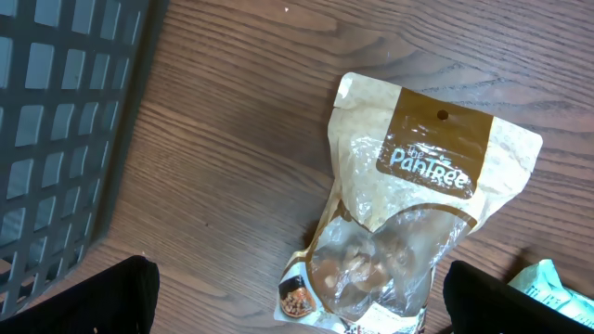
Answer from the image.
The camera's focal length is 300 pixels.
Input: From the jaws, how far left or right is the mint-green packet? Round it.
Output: right by 18 cm
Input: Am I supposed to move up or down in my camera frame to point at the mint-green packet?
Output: down
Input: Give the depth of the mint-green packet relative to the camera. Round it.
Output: 22 cm
